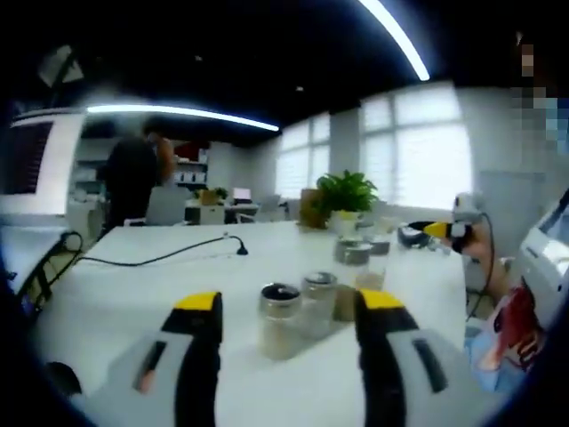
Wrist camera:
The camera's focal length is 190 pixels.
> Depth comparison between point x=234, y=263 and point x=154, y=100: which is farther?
point x=154, y=100
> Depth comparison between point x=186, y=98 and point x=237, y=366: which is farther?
point x=186, y=98
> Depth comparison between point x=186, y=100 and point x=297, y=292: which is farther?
point x=186, y=100
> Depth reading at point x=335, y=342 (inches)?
7.7 inches
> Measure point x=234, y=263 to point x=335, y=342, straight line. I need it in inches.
13.7 inches
